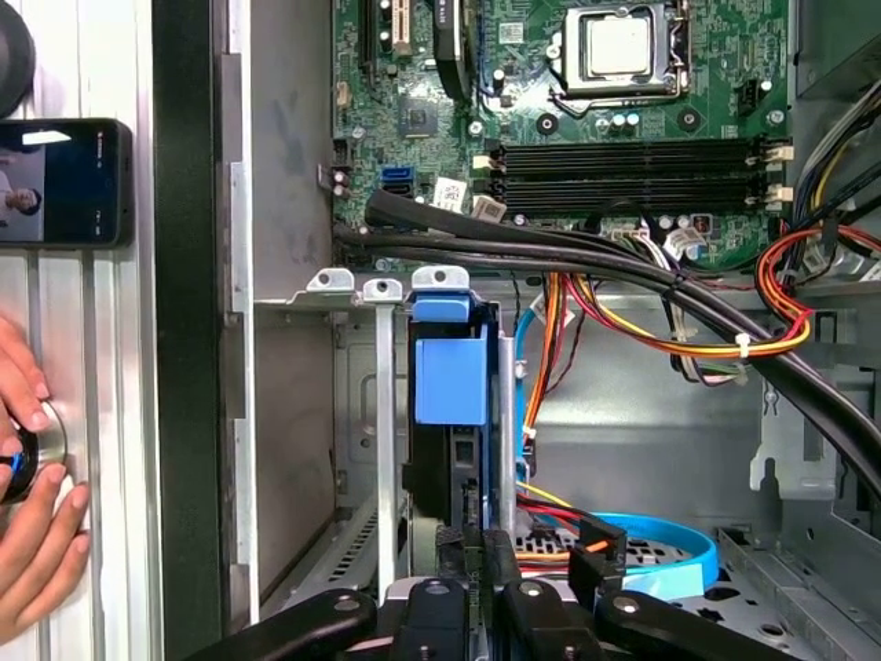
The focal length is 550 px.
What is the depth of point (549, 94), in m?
0.298
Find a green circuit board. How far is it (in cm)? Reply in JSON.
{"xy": [738, 35], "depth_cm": 28.8}
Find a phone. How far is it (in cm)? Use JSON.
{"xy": [65, 168], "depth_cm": 33.7}
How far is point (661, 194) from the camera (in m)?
0.287
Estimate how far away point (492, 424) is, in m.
0.175
